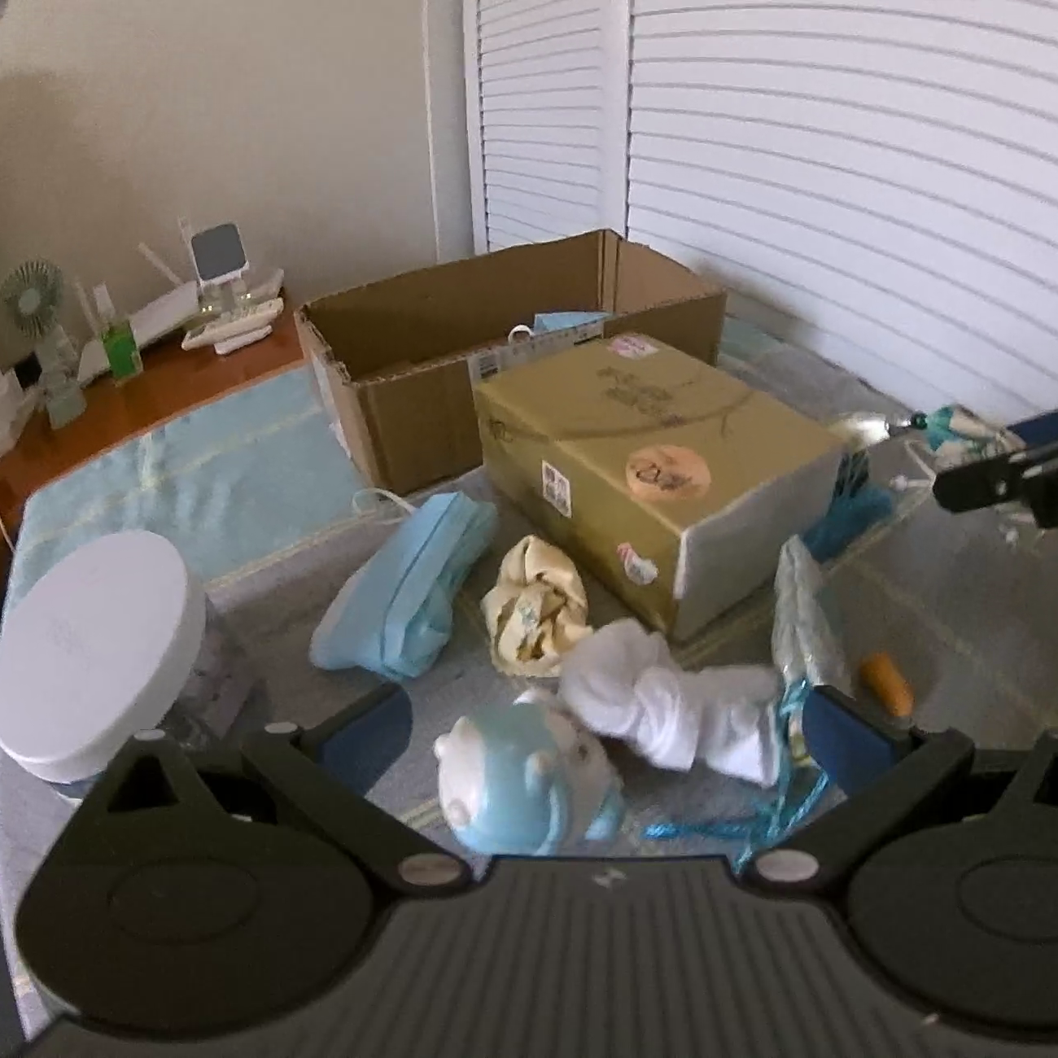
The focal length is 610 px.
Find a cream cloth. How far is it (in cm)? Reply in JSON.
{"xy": [535, 607], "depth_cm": 21.2}
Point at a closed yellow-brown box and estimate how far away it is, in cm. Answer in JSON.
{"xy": [655, 456], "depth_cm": 21.5}
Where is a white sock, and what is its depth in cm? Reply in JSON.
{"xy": [665, 707], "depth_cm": 16.4}
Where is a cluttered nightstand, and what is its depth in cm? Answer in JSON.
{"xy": [131, 391], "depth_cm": 54.0}
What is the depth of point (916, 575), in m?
0.26
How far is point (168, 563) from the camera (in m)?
0.16
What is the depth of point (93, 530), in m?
0.28
